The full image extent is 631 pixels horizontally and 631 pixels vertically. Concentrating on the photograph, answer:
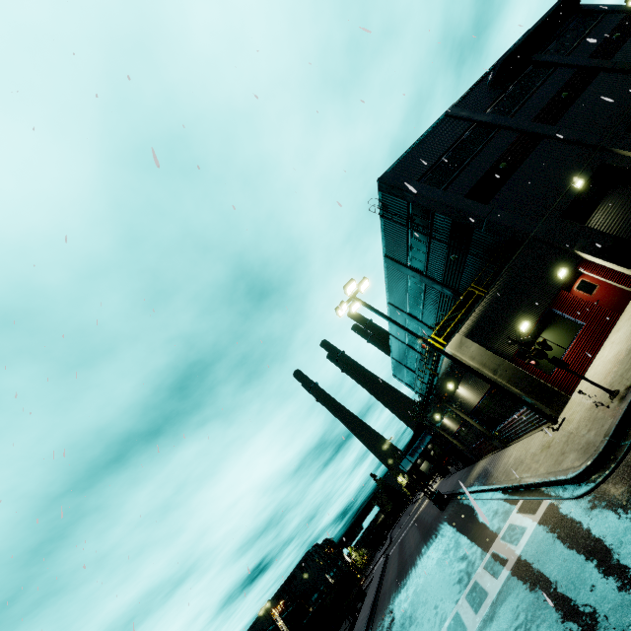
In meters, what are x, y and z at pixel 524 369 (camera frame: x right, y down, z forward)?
(9.04, 2.33, 13.68)

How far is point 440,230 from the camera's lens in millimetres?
21266

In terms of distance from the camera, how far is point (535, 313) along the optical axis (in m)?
14.8

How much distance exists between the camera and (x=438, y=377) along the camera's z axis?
1856cm

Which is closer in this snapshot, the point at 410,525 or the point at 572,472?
the point at 572,472

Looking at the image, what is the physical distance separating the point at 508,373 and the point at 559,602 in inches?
358

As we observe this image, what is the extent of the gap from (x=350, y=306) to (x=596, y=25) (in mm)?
31045

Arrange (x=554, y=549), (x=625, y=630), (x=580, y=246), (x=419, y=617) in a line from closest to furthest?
1. (x=625, y=630)
2. (x=554, y=549)
3. (x=419, y=617)
4. (x=580, y=246)

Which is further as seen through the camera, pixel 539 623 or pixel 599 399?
pixel 599 399

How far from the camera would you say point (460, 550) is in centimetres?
1406

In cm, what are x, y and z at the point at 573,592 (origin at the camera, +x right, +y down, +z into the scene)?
(460, 494, 563)

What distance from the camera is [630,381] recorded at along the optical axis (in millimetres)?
8414

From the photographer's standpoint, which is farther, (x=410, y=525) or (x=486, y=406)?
(x=410, y=525)

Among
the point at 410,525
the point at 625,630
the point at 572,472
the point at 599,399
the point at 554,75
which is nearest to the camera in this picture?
the point at 625,630

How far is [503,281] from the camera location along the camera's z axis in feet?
52.2

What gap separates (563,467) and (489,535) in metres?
5.06

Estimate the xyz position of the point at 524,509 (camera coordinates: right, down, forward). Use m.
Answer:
(6.85, 6.37, 10.37)

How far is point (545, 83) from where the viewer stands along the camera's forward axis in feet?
74.5

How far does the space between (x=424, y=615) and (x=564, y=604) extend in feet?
32.8

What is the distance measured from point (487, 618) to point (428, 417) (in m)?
20.5

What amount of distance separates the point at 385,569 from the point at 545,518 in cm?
4176

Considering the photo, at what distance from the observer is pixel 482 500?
1648 centimetres

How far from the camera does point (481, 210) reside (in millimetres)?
18156
